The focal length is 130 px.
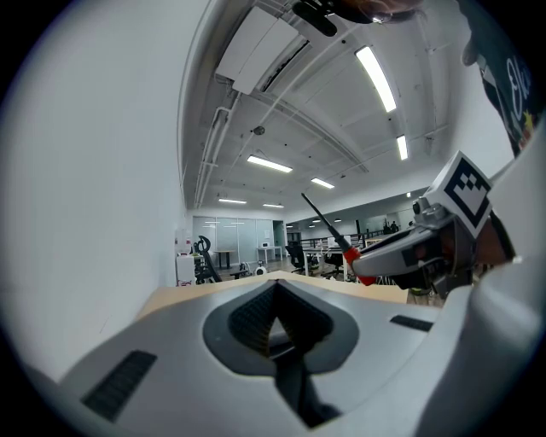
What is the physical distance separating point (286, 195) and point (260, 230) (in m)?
1.84

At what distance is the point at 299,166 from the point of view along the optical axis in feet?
13.24

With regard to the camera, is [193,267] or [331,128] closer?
[193,267]

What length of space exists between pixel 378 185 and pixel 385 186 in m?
0.26

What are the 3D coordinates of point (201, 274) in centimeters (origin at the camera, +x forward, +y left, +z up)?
(208.8, 133.7, -103.3)

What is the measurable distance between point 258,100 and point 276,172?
8.847 ft

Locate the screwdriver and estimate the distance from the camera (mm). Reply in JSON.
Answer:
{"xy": [351, 253], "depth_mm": 149}

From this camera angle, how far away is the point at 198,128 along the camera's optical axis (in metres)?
2.05

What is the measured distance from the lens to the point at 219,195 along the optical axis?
189.43 inches

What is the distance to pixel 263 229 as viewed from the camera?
16.476ft

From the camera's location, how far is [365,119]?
2025 millimetres

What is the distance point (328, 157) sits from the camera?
354.0cm

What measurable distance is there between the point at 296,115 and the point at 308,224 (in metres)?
3.75

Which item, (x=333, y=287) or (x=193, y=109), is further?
(x=193, y=109)

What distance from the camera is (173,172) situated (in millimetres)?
1284

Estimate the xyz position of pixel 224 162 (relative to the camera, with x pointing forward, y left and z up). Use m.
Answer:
(3.440, 1.436, 1.636)

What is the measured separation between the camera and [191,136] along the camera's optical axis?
80.39 inches

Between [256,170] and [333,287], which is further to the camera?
[256,170]
